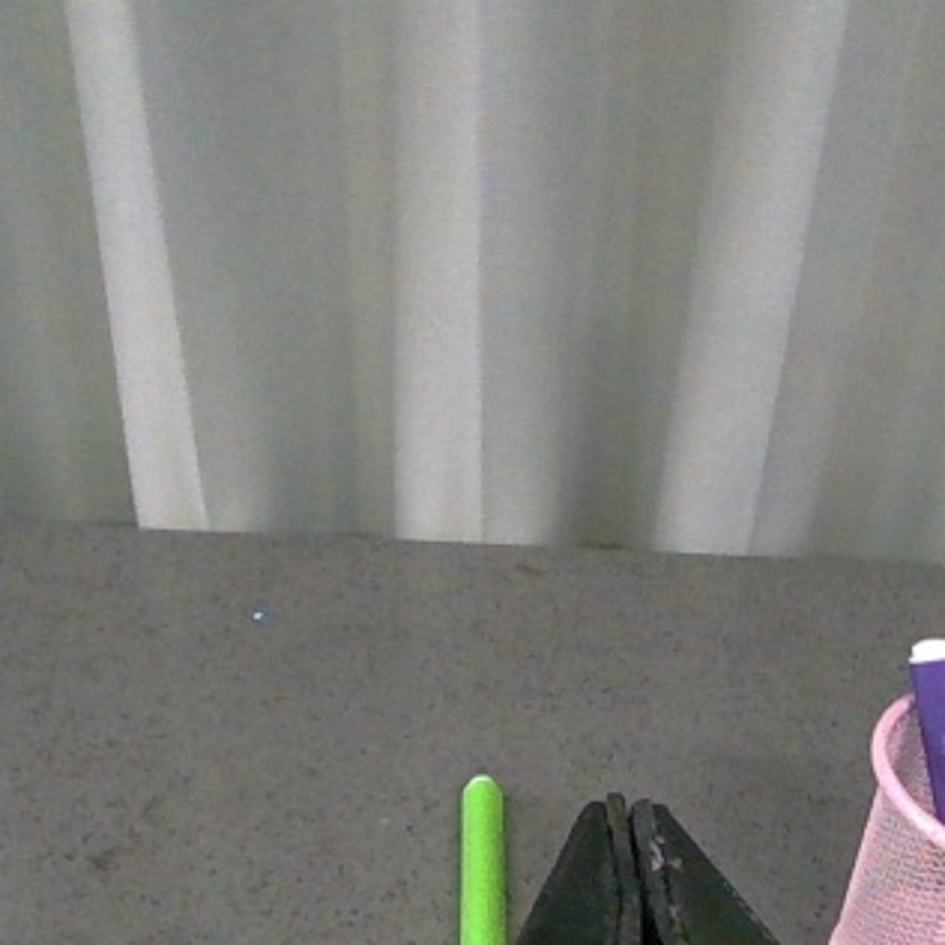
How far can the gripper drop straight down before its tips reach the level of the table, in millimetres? 249
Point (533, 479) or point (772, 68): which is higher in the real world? point (772, 68)
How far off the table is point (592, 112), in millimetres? 229
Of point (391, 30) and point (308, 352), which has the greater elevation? point (391, 30)
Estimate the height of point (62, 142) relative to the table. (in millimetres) 202
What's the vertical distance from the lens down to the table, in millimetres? 319
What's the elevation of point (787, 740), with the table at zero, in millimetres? 0
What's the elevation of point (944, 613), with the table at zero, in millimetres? 0
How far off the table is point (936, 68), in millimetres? 255
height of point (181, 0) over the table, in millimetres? 270
